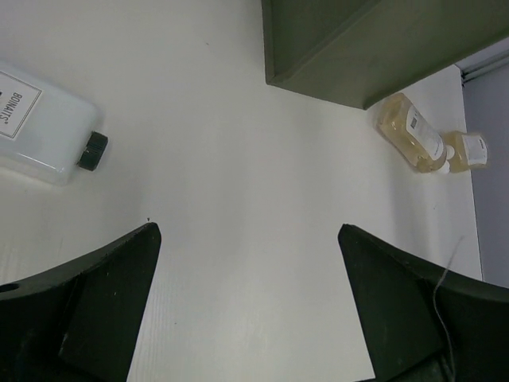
How far is the dark cap @ x=93, y=151 laterally from where the fingertips are?
Options: 14.3 centimetres left | 14.3 centimetres right
14.3 centimetres left
tcp to the dark cap @ x=93, y=151 along the approach axis, how far
Options: 5.7 centimetres | 58.2 centimetres | 12.3 centimetres | 26.8 centimetres
12.3 centimetres
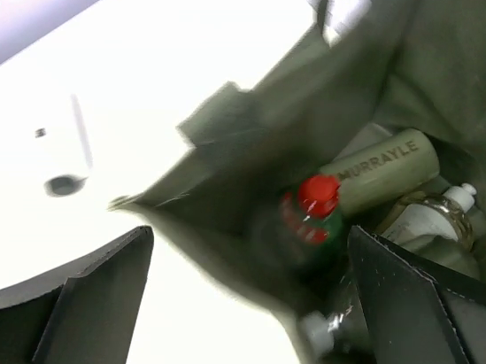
How far is the white-capped bottle @ x=440, y=212 laterally from where the fingertips are?
Options: 21.4 centimetres right | 21.4 centimetres left
21.4 centimetres right
tcp to the white-capped bottle @ x=440, y=212 along the approach axis, how far
Options: 14.8 centimetres | 8.9 centimetres
14.8 centimetres
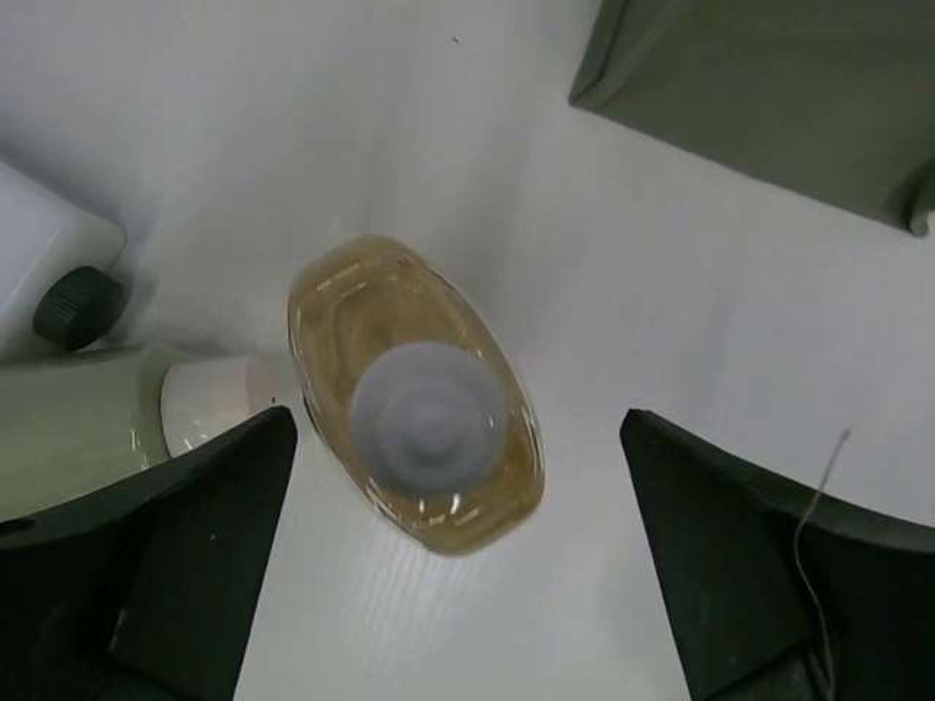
How far is the dark cap @ x=79, y=308 laterally from where the fingertips are?
Options: 16.0 centimetres right | 16.0 centimetres left
16.0 centimetres left
tcp to the dark cap @ x=79, y=308 along the approach axis, how far
Options: 3.8 centimetres | 8.3 centimetres
8.3 centimetres
